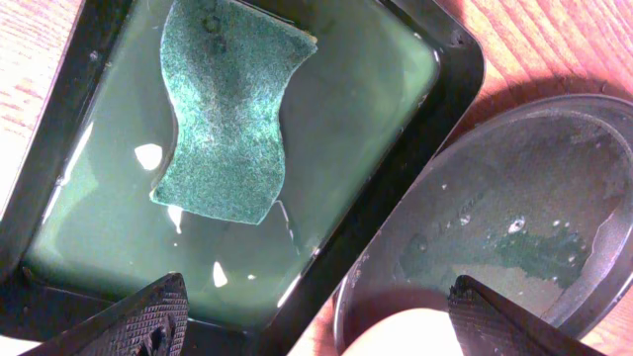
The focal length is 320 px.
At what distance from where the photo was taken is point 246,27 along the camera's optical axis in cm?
16.2

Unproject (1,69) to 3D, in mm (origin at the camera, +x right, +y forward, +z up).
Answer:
(-161, 161, 55)

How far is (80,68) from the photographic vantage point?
15.6cm

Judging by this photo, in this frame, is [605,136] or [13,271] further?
[605,136]

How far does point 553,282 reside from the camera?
36.0 centimetres

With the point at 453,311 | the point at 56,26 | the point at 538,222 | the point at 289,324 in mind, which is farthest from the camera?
the point at 538,222

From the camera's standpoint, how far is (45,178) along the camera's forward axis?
176 millimetres

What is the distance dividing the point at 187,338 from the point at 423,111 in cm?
24.0

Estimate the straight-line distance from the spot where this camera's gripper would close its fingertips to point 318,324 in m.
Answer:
0.22

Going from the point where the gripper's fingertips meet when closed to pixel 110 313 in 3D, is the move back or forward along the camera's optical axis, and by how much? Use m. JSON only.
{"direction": "back", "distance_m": 0.028}

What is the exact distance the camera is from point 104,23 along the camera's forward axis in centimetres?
15.6

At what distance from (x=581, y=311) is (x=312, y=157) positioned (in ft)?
1.35

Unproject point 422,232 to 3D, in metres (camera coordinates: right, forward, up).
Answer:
(0.088, 0.274, -0.046)

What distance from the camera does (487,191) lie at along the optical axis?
27.5cm

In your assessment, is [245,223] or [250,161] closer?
[250,161]

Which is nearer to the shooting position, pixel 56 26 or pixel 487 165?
pixel 56 26

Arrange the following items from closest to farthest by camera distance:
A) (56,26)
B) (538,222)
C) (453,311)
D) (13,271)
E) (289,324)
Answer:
1. (453,311)
2. (56,26)
3. (13,271)
4. (289,324)
5. (538,222)

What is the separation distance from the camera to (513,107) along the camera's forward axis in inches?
9.99

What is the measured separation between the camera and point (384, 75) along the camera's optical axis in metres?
0.21

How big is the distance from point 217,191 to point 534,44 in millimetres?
249

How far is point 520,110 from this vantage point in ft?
0.79

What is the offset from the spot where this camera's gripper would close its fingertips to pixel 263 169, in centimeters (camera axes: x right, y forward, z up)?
(-3.3, 10.3, 3.9)

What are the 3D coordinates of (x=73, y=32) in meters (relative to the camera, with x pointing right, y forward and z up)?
(-0.104, 0.134, 0.062)

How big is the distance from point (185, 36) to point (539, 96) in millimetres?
262

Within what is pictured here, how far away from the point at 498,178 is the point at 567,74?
96 millimetres

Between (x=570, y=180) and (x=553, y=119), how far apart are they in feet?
0.25

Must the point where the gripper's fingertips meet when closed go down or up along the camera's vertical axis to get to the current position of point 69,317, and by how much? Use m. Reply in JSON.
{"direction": "down", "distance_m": 0.053}
